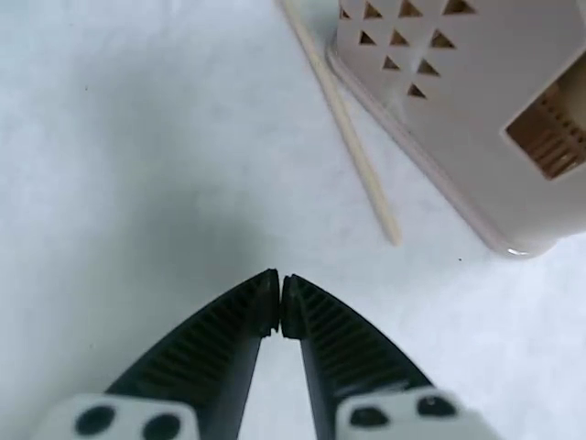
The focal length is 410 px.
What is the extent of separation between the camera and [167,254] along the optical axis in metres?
0.18

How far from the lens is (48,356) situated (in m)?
0.17

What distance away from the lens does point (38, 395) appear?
0.561ft

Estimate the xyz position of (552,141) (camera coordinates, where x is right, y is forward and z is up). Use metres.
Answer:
(0.079, 0.131, 0.025)

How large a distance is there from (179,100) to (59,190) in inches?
2.74

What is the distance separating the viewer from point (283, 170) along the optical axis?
7.67 inches

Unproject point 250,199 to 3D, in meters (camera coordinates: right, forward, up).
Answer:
(-0.024, 0.191, 0.010)

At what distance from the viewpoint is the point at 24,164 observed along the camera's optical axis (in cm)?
19.3

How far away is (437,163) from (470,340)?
0.262ft

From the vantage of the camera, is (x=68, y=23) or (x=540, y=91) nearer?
(x=540, y=91)

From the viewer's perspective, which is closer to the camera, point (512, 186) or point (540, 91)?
point (540, 91)

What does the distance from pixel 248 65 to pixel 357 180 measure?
80 millimetres

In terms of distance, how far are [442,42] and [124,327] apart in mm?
166

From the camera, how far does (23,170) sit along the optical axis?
0.19m

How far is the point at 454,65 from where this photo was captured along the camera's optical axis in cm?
13.9

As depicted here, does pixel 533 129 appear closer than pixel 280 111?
Yes

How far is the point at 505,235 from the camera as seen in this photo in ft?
0.60

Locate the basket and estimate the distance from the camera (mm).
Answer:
(458, 110), 154 mm
